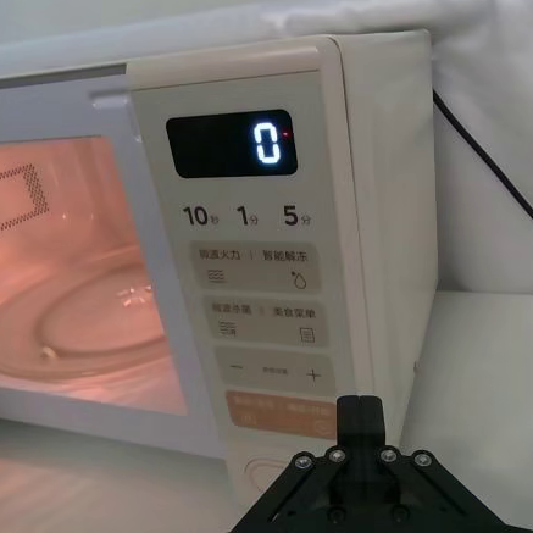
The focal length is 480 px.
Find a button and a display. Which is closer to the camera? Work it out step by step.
Button: at (244, 367), depth: about 22.6 cm
Display: at (239, 143), depth: about 18.0 cm
Depths: 18.0 < 22.6
Closer: display
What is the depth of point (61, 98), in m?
0.20
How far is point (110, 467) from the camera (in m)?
0.33
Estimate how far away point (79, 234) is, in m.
0.58
